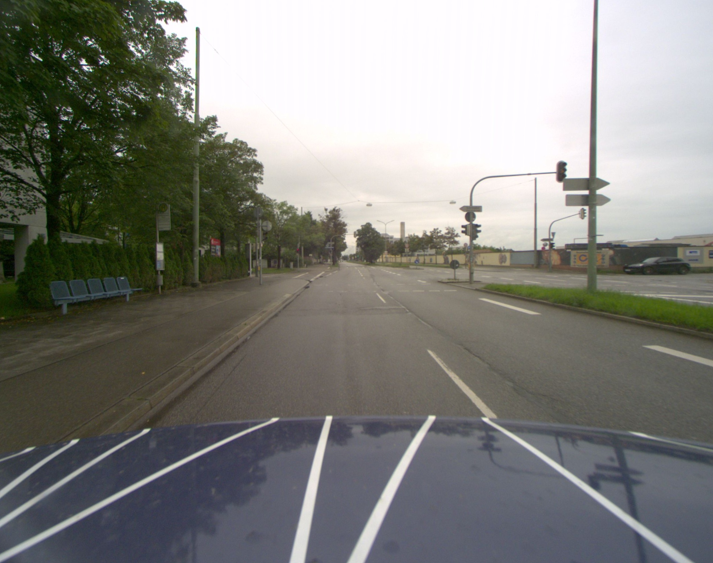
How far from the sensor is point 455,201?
128 feet

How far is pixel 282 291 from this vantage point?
49.3ft

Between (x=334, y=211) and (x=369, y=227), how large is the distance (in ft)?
38.2

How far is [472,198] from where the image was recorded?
16485 millimetres

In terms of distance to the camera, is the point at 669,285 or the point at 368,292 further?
the point at 669,285

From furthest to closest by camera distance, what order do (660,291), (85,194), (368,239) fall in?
(368,239) > (660,291) > (85,194)

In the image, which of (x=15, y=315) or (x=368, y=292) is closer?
(x=15, y=315)

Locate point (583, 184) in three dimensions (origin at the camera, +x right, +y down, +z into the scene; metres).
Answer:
(6.26, -2.73, 8.98)

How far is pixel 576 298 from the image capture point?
8761 millimetres

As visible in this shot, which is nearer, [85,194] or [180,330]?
[180,330]

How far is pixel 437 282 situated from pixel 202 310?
14.1m

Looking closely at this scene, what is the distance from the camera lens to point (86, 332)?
6.07 meters

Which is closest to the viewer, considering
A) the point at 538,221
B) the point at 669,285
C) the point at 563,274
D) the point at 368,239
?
the point at 669,285

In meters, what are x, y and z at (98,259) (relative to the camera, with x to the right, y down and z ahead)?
(-7.53, -0.63, 8.16)

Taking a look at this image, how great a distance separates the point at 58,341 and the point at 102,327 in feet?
3.91

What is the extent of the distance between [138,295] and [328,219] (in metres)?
60.1

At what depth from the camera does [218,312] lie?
883cm

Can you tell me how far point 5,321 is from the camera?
230 inches

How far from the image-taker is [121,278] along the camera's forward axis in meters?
8.94

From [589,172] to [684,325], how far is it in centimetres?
472

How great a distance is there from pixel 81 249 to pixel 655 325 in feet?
44.3

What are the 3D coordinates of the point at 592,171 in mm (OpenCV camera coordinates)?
(6429, -3058, 8843)

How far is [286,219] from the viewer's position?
44.5 metres
